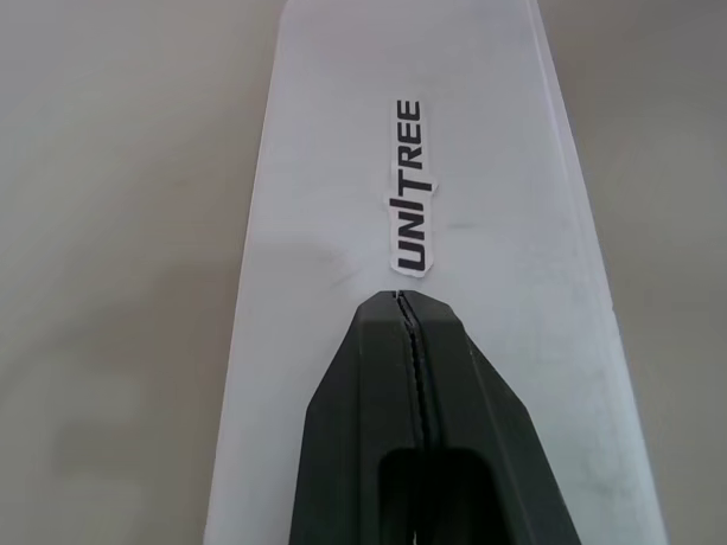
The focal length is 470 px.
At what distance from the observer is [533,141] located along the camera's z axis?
0.379ft

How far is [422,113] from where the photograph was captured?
0.398 feet

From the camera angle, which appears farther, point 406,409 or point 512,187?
point 512,187

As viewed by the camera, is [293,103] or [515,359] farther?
[293,103]

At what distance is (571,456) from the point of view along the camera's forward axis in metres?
0.08

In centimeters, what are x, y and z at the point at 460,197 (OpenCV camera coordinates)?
(2.3, -1.8, 11.1)

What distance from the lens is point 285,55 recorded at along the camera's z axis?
0.14 meters

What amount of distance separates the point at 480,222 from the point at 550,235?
0.02 meters

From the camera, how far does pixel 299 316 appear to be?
0.337ft

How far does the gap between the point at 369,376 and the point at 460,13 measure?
0.380 ft

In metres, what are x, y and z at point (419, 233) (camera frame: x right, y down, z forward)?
(0.013, -0.009, 0.109)

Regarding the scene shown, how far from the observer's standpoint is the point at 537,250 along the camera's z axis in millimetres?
103

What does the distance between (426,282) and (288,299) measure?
0.101ft

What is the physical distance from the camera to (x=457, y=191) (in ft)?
0.37

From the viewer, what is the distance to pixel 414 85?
0.12 metres

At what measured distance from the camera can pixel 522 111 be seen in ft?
0.39

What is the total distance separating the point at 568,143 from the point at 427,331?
0.07 m

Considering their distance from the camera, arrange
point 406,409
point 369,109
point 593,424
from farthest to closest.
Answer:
point 369,109 > point 593,424 > point 406,409

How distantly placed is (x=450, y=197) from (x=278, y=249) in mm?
43

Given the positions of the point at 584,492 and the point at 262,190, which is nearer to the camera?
the point at 584,492

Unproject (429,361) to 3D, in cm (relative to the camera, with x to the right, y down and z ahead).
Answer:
(1.0, 1.3, 6.7)

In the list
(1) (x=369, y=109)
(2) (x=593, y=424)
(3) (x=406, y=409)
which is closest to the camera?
(3) (x=406, y=409)

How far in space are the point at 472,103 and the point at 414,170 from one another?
0.03m
